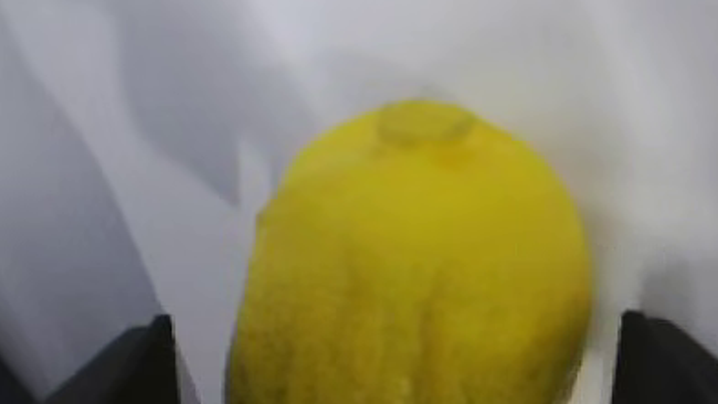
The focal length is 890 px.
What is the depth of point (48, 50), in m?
0.196
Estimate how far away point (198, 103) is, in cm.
16.9
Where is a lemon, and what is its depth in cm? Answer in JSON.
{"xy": [413, 320], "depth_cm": 9.8}
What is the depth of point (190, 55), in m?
0.167
